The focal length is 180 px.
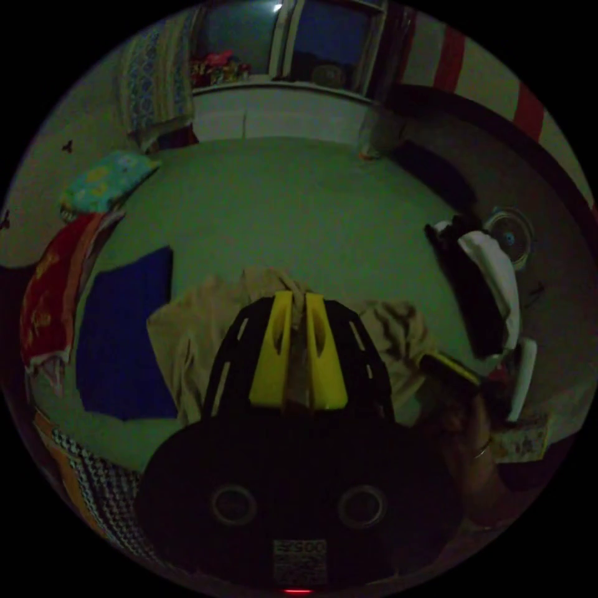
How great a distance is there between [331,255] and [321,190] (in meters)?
0.327

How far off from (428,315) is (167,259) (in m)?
0.648

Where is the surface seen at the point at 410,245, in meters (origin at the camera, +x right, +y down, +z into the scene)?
(0.360, -0.197, 0.493)

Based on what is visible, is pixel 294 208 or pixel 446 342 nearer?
pixel 446 342

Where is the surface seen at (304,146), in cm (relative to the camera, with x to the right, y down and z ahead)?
(2.4, -103.1, 86.6)

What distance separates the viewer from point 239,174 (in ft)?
1.905

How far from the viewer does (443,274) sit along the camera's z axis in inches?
17.69

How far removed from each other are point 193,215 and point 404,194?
3.103ft

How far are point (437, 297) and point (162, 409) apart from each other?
69.2 centimetres

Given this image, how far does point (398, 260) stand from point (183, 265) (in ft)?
1.858

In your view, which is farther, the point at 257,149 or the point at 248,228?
the point at 257,149

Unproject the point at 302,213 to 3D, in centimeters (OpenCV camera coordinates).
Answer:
(0.4, -27.2, 48.4)

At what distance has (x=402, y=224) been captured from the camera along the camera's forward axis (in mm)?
542

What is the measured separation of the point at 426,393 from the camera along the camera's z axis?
0.306 m

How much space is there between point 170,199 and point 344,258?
67.4 centimetres

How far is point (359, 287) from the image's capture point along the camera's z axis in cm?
39.8

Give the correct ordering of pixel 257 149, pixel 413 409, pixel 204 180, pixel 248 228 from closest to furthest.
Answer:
pixel 413 409 < pixel 248 228 < pixel 204 180 < pixel 257 149

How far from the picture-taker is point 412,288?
1.357ft

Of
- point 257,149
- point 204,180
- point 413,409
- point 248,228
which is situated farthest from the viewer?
point 257,149

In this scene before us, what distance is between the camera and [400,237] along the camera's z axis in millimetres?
502

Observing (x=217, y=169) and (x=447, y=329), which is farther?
(x=217, y=169)

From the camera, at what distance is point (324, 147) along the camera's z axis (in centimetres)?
91.4

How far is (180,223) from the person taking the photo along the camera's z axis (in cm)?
41.5
